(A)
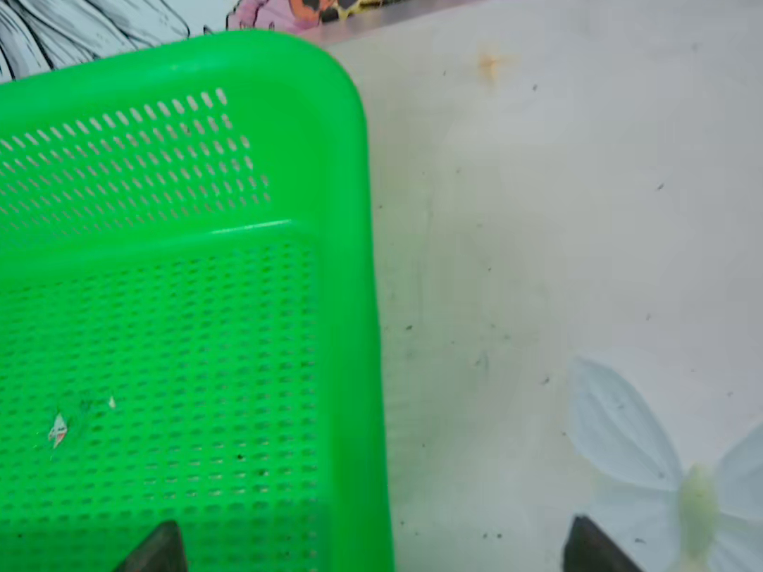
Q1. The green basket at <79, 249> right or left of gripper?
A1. Left

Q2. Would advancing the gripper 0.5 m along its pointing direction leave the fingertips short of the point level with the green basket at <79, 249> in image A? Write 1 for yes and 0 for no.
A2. 0

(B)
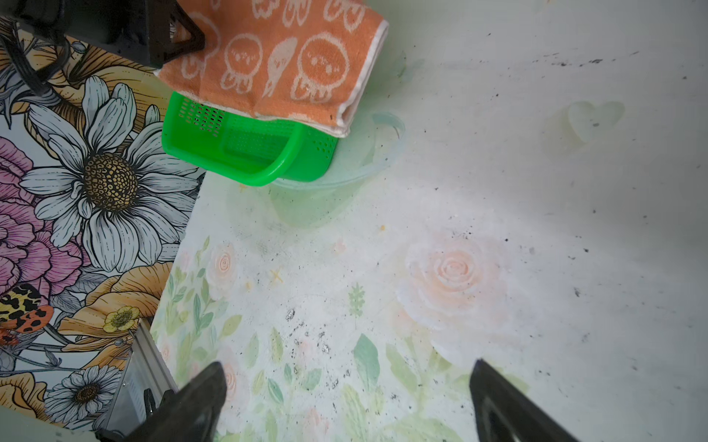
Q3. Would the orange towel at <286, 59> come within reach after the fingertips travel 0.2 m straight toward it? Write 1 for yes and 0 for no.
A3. 0

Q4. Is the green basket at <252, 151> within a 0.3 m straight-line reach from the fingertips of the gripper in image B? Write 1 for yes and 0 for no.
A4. 0

